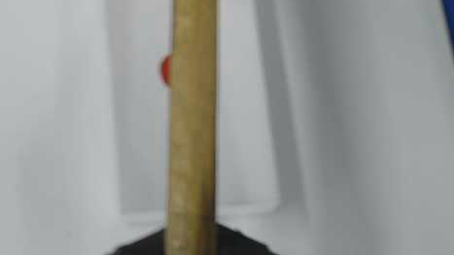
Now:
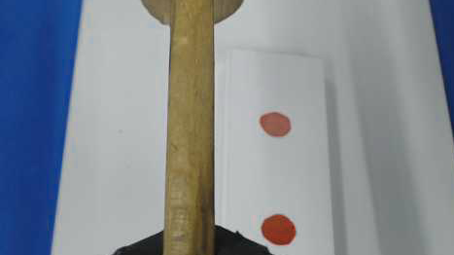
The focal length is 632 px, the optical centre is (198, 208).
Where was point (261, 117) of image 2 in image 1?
out of view
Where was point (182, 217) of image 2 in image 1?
moved
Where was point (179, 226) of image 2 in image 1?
moved
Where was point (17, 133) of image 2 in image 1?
out of view
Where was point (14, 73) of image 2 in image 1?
out of view
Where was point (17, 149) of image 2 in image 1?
out of view
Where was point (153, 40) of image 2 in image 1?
out of view
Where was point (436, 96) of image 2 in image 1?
out of view
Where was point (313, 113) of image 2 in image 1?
out of view
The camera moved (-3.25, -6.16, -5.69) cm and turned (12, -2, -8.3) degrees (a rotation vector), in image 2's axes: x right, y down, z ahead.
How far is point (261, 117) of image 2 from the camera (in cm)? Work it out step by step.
In image 1: out of view, so can't triangulate
Depth ≈ 35.9 cm
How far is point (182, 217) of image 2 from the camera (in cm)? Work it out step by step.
In image 1: it moved, so can't triangulate
Depth ≈ 12.5 cm
